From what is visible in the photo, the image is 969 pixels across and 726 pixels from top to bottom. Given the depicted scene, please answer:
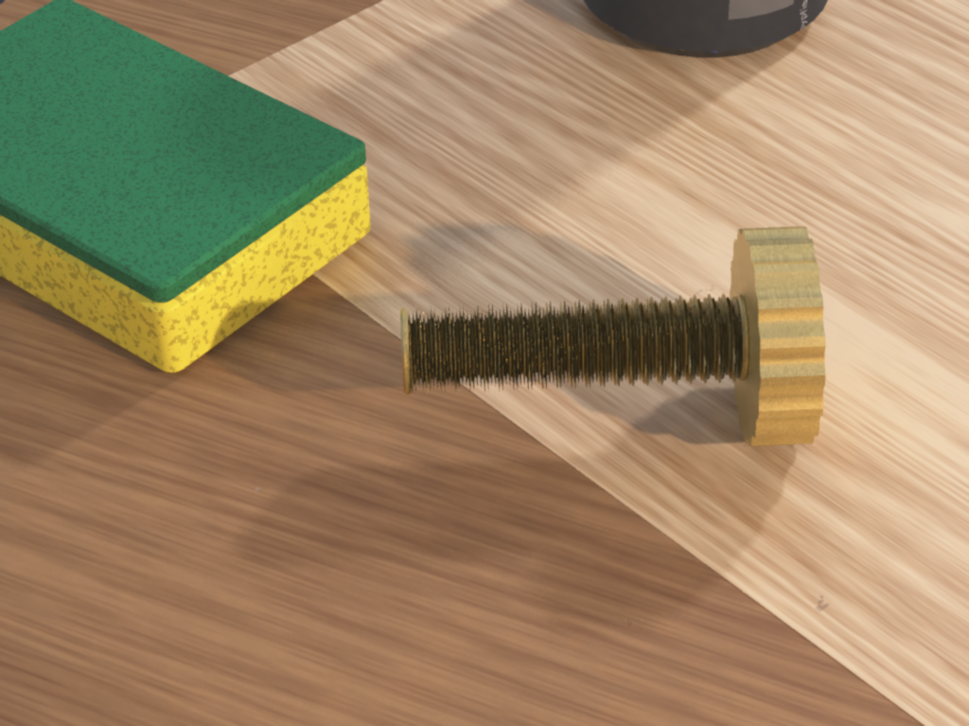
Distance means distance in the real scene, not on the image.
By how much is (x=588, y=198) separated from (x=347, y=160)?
0.222 feet

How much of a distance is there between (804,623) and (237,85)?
20.4 centimetres

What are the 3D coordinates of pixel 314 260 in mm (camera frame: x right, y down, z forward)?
(-41, -25, 542)

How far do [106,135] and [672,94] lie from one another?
0.155 meters

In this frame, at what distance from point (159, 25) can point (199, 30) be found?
1.2 centimetres

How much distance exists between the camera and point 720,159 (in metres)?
0.580

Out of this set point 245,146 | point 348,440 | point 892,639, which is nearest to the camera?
point 892,639

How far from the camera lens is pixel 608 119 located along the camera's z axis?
594 mm

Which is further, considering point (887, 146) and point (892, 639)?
point (887, 146)

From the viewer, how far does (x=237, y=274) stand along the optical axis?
0.520m

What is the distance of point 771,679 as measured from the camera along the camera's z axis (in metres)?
0.448

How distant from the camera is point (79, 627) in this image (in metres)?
0.462

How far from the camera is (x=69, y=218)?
519 mm

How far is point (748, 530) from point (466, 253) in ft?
0.374

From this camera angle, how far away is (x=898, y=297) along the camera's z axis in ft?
1.760

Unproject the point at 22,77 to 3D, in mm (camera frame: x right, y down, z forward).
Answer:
(-117, -72, 564)

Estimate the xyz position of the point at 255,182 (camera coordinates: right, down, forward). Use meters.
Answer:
(-0.054, -0.043, 0.528)

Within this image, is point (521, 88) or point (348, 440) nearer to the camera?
point (348, 440)

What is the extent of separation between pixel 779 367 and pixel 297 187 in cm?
12.8

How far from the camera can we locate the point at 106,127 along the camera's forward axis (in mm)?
547

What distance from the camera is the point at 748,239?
1.581 ft

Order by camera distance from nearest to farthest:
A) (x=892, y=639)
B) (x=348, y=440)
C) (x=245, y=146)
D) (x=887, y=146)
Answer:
(x=892, y=639), (x=348, y=440), (x=245, y=146), (x=887, y=146)
